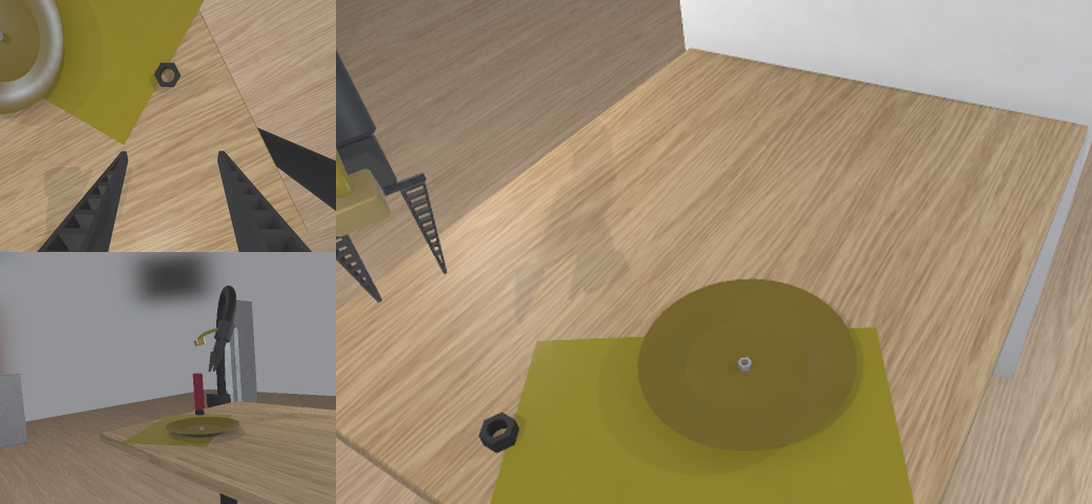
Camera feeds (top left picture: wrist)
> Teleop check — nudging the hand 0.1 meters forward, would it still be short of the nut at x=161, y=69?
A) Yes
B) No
A) Yes
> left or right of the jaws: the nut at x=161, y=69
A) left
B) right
A) left
